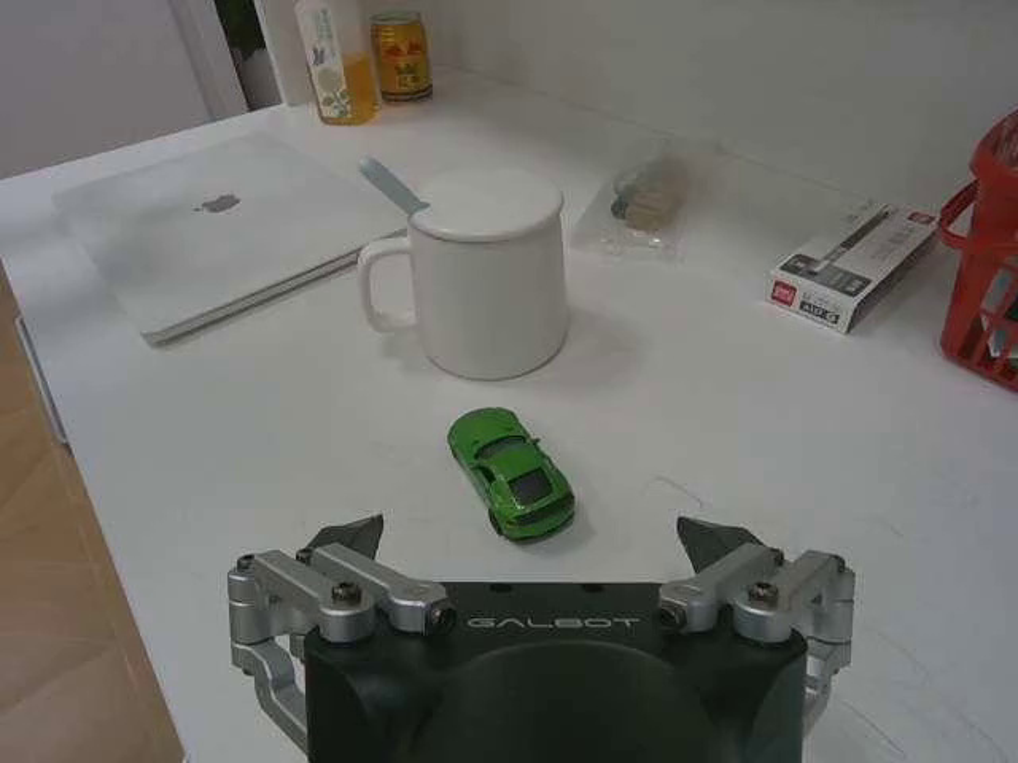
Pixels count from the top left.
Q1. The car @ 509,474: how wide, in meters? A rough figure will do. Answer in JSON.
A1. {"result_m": 0.04}

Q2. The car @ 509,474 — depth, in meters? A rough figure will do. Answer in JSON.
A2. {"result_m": 0.29}

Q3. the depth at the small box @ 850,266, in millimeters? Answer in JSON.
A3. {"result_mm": 400}

